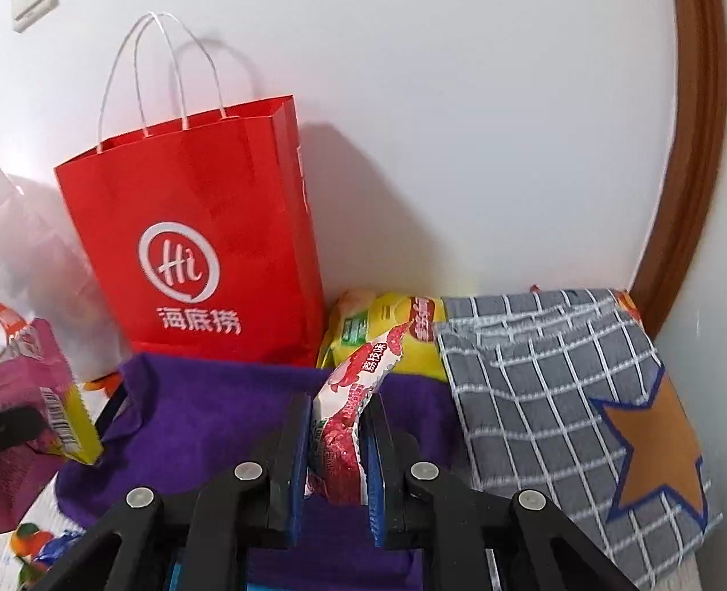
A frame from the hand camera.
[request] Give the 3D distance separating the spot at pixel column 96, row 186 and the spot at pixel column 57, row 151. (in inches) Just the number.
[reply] 8
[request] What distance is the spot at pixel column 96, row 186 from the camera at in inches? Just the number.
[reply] 9
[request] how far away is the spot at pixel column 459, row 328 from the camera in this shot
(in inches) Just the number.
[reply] 14
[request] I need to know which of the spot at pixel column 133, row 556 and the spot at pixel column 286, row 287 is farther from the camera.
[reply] spot at pixel column 286, row 287
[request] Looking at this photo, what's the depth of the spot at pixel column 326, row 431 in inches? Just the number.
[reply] 4
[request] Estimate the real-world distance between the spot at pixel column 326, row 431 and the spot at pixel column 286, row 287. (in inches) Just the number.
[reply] 8
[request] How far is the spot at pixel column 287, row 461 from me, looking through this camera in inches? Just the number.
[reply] 3
